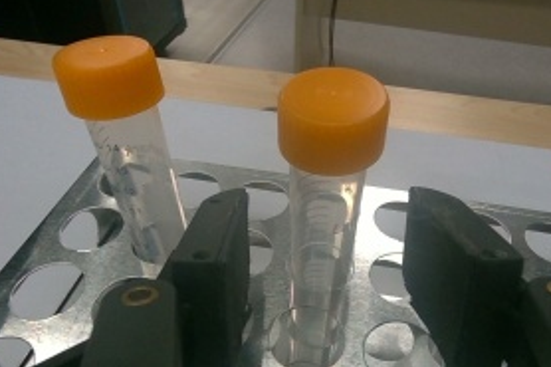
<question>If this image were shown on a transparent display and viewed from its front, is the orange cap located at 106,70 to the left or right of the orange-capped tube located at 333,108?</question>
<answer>Left</answer>
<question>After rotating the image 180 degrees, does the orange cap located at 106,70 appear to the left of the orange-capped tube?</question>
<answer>No</answer>
